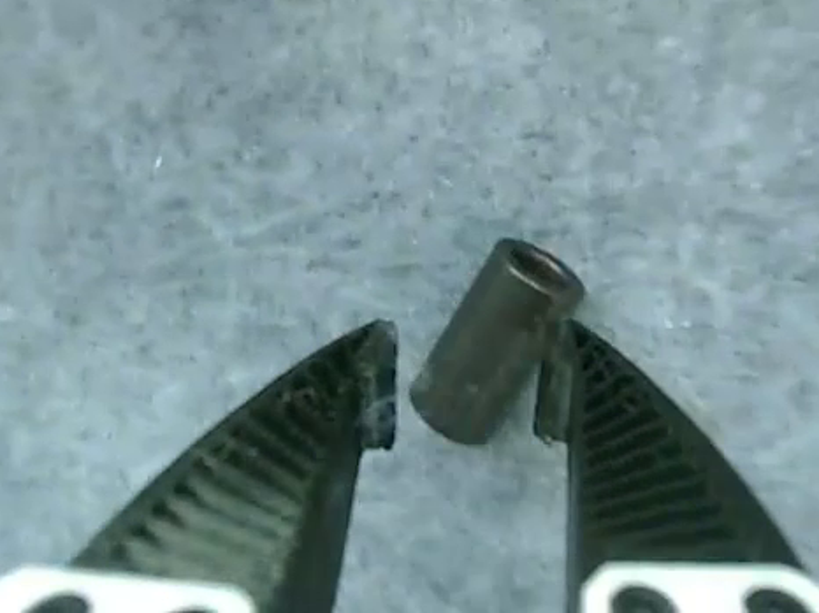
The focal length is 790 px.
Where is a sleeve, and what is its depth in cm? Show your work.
Pixel: (496, 338)
Edge pixels: (441, 432), (549, 255)
Size in the image = sqrt((549 - 441)^2 + (432 - 255)^2) = 207 px
True size ≈ 3.7 cm
Distance from the camera = focal length * true size / size in the image = 790 * 3.7 / 207 = 14.1 cm
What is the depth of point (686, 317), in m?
0.14
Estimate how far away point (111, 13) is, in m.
0.17
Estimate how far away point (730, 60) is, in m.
0.13
